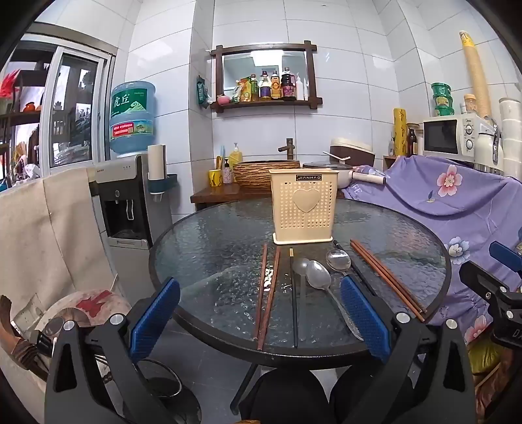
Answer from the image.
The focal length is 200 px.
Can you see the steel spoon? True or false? True
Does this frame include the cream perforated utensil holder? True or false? True
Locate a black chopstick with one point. (293,293)
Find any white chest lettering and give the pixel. I don't see the white chest lettering anywhere in the frame.
